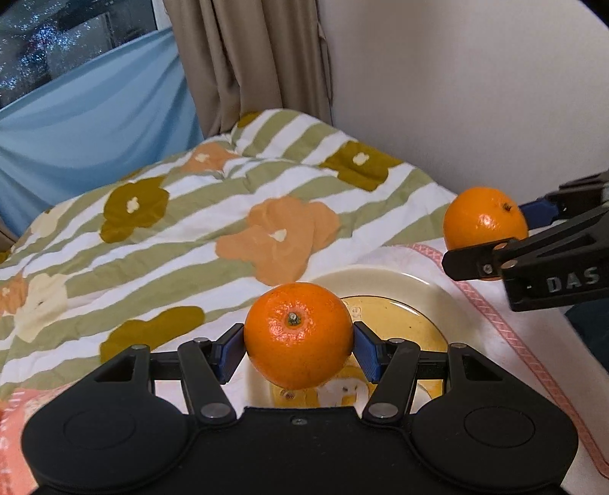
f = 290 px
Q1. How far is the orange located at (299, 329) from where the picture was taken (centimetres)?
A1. ~12.5 centimetres

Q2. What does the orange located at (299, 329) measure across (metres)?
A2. ~0.052 metres

